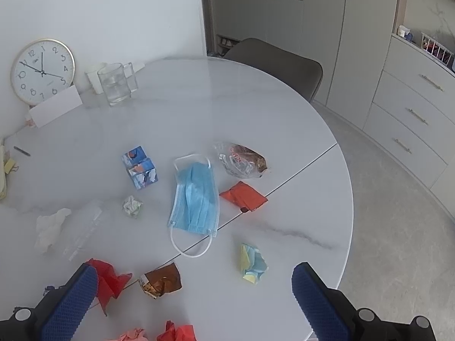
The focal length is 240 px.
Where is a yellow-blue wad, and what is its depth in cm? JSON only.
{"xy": [253, 263], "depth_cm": 33.4}
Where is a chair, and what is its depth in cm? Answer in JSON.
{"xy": [275, 62], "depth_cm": 71.3}
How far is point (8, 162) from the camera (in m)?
0.566
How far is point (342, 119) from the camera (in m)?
1.688
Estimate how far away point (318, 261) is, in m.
0.341
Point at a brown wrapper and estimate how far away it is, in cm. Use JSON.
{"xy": [161, 279], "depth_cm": 33.6}
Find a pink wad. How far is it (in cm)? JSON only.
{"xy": [129, 340], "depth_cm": 28.5}
